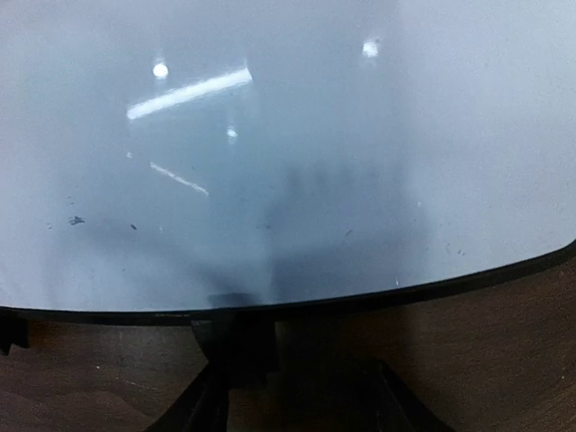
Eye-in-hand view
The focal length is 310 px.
Operator: What's the depth to the spot at column 499, row 292 (cm)?
Robot: 9.7
Operator: Estimate how far the spot at column 186, row 337 lies from the spot at column 451, row 400 in the physical scene. (Unit: cm)
Robot: 10.6
Operator: As seen in the photo, which lies farther from the camera: the spot at column 379, row 414 or the spot at column 81, row 367?
Robot: spot at column 81, row 367
Operator: i need the depth for the spot at column 186, row 337
(Unit: cm)
Robot: 10.9
Operator: depth of the spot at column 451, row 400
(Unit: cm)
Robot: 8.9
Operator: Quick one: depth of the spot at column 273, row 411 (cm)?
Robot: 9.7
